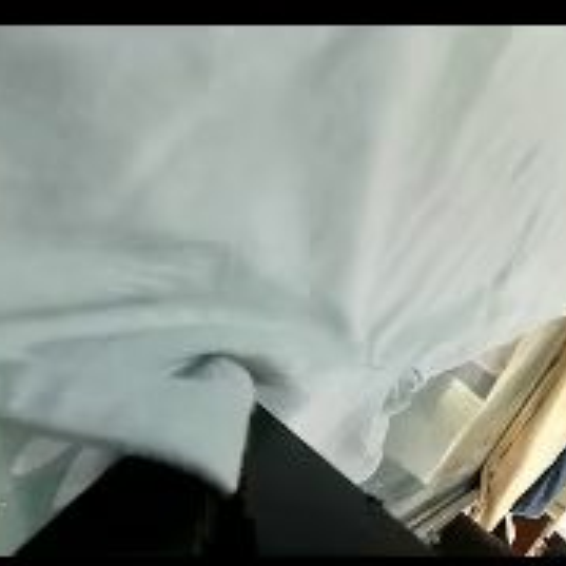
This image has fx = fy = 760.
Let me know the depth of pixel (418, 447). (in inches) Answer: 19.3
Estimate depth: pixel (292, 71). (in inches) Answer: 6.4
I'd like the distance from the camera to pixel (355, 137). (in inches) Answer: 7.7
Of pixel (441, 437) and pixel (539, 358), which sits deeper in the scene? Answer: pixel (539, 358)
